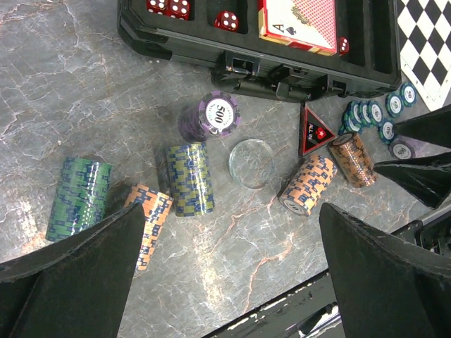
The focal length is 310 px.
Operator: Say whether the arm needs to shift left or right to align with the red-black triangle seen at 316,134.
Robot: right
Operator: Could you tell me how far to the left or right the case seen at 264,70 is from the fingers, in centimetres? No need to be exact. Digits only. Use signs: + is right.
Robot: 3
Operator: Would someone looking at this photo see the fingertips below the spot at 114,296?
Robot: No
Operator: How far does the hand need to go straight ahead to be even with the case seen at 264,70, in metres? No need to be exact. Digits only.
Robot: 0.20
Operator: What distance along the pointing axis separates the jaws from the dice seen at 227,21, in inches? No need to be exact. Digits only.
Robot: 8
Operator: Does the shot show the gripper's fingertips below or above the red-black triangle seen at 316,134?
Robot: Below
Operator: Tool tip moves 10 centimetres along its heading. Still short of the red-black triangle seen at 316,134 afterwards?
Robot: Yes
